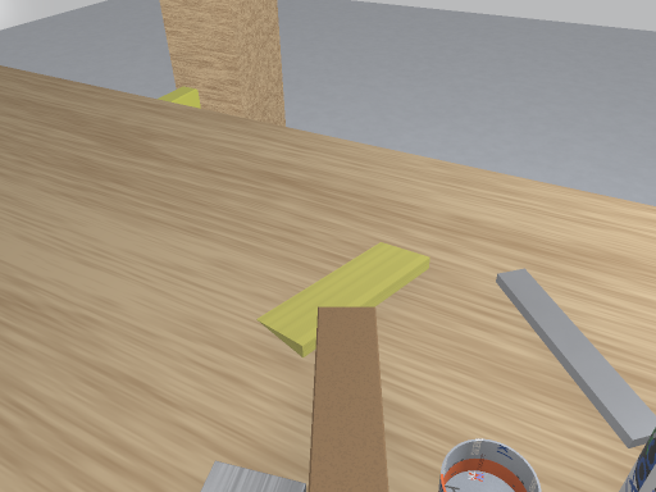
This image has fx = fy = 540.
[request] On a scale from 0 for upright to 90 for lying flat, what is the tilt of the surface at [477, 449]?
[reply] Around 2 degrees.
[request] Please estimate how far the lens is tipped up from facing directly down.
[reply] Around 53 degrees.
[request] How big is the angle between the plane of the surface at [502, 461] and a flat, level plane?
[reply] Around 88 degrees.
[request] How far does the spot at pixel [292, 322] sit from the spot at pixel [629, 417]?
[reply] Around 20.4 cm.
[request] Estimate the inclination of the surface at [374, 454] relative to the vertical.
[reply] Around 90 degrees.
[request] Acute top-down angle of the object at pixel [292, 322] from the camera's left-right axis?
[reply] Around 44 degrees.
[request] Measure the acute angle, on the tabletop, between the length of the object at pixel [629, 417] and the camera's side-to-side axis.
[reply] Around 75 degrees.
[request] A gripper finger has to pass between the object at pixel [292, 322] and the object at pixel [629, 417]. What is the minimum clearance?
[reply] Around 5.0 cm.
